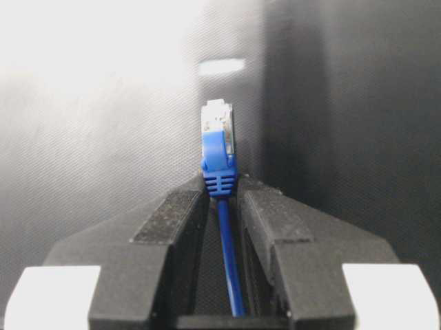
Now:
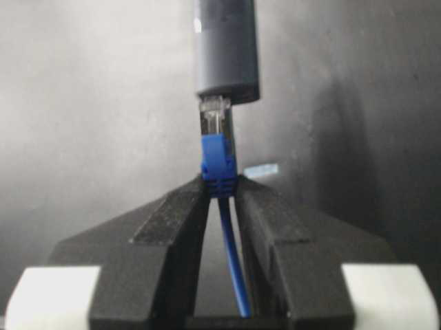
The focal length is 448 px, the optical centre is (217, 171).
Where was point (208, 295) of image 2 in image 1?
hidden
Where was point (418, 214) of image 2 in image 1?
[418, 121]
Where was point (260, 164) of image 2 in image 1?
[231, 53]
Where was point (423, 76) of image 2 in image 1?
out of view
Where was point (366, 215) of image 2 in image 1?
[356, 119]
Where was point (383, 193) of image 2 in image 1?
[378, 95]
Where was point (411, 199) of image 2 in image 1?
[410, 103]
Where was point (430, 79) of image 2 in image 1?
out of view
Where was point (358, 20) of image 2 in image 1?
out of view
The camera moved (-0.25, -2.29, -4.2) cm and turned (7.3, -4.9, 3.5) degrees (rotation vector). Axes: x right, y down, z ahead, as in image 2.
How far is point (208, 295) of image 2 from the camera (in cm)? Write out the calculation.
Same point in image 1: hidden, so can't triangulate
Estimated depth ≈ 21.2 cm
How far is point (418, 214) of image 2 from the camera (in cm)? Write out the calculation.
Same point in image 1: (418, 121)
Lens distortion: small
Corrected for the turn = (418, 121) rotated by (-7.3, 4.9, -3.5) degrees = (462, 164)
Disparity in y = 164 - 214 = -50 px
Pixels from centre = 164 - 171 = -7 px
Depth = (focal length · move down - pixels from centre · move ahead) / disparity = (448 · (-2.29) - (-7) · (-4.2)) / (-50) = (-1025.92 - 29.4) / (-50) = -1055.32 / (-50) = 21.1 cm
